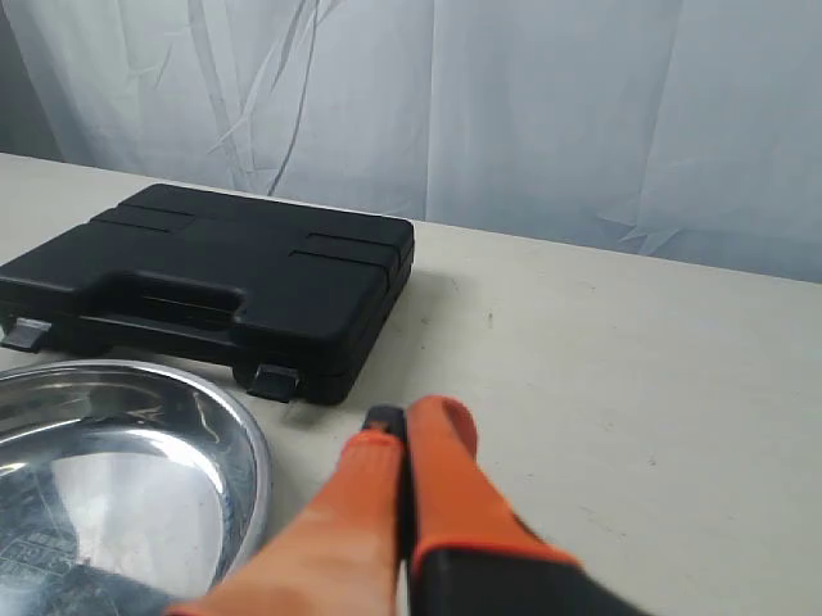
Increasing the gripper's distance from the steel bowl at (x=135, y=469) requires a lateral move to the right.
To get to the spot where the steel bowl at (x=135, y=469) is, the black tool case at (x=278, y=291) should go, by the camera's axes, 3 in to the left, 4 in down and 3 in back.
